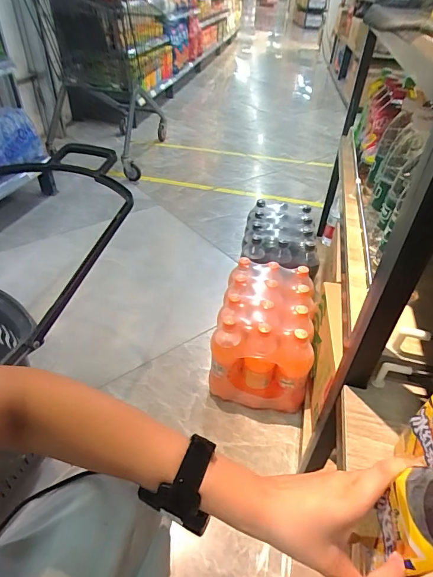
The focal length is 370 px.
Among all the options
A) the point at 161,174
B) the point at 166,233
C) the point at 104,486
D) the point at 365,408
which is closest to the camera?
the point at 104,486

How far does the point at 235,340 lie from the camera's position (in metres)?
0.860

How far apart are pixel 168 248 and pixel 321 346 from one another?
875 mm

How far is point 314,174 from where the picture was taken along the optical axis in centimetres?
239.1

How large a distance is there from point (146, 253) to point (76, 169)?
66.8cm

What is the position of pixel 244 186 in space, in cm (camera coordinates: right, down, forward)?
(16.9, -61.3, 223.1)

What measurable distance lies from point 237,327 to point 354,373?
377 millimetres

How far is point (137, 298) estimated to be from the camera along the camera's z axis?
128.1 cm

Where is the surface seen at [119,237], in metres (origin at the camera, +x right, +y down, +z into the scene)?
(-0.407, -0.215, 1.563)

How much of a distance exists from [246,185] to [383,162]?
150.1 cm

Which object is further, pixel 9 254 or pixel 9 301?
pixel 9 254

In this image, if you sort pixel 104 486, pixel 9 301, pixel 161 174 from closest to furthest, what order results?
pixel 104 486
pixel 9 301
pixel 161 174

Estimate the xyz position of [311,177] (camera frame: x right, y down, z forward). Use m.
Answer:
(0.601, -0.702, 2.352)

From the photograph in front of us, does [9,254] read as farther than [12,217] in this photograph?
No

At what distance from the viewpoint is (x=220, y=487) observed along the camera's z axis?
0.997 feet

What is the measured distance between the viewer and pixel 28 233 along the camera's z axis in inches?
63.22

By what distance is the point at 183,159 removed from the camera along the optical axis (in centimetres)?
246.9

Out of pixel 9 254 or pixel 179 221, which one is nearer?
pixel 9 254

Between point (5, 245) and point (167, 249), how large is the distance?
26.24 inches

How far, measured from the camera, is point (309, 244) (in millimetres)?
1144

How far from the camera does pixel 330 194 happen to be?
1.427 m

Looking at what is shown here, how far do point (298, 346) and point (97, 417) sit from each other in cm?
59.6

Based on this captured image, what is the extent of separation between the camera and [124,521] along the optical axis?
0.369m
